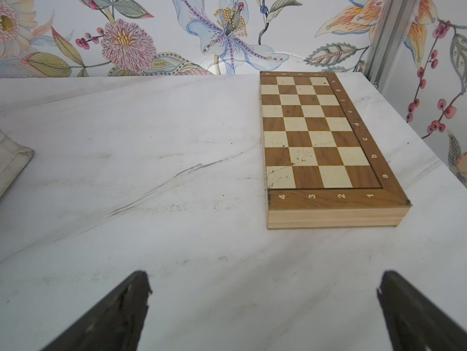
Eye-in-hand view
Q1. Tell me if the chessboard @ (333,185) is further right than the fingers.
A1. yes

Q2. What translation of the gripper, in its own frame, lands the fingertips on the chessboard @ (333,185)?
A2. 62 millimetres right, then 34 millimetres down, then 117 millimetres forward

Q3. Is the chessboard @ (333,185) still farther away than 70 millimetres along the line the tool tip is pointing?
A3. yes

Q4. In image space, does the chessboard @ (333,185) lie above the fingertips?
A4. yes

